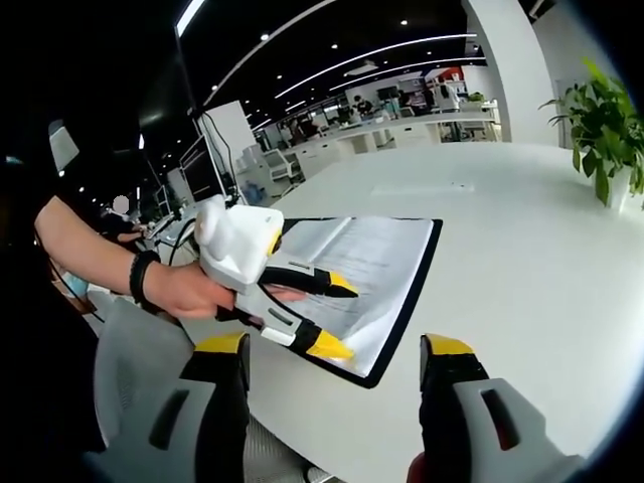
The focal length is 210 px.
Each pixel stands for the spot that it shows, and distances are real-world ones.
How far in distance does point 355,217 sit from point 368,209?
52 mm

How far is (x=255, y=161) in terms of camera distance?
3535mm

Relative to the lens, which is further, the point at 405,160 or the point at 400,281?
the point at 405,160

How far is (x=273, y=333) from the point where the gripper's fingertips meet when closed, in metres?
0.08

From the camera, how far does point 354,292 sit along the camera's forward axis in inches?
10.69

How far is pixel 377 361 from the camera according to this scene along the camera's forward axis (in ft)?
0.64

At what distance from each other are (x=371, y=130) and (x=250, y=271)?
2.66 metres

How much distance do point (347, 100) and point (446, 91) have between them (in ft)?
9.29

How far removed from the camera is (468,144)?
742 millimetres

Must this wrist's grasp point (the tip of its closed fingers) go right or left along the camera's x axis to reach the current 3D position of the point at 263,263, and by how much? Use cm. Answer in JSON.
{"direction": "left", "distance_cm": 6.3}

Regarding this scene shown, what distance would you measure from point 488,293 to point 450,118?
247.7 centimetres

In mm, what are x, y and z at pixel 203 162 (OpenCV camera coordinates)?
(-443, -290, 603)

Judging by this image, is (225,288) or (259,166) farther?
(259,166)

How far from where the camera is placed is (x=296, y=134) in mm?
4804

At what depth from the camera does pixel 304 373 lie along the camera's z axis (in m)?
0.21

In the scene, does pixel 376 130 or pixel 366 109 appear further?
pixel 366 109

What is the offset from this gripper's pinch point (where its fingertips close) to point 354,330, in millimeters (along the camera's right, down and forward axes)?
(23, 36, 106)

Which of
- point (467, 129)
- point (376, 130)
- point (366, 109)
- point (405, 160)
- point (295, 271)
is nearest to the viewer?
point (295, 271)

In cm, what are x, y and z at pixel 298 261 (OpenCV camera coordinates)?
(-4.0, 1.9, 25.7)

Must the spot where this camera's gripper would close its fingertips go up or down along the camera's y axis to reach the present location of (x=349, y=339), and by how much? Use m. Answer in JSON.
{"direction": "down", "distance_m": 0.044}

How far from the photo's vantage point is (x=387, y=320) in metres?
0.23

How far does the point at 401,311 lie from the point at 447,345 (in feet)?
0.55

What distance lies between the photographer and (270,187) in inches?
145.90

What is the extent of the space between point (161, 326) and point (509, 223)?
0.70 metres

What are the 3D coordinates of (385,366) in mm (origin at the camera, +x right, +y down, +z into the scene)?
(57, 125, 189)

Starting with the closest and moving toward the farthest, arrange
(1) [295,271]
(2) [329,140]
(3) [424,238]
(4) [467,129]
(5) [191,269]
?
(5) [191,269]
(1) [295,271]
(3) [424,238]
(2) [329,140]
(4) [467,129]

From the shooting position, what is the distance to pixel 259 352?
0.842ft
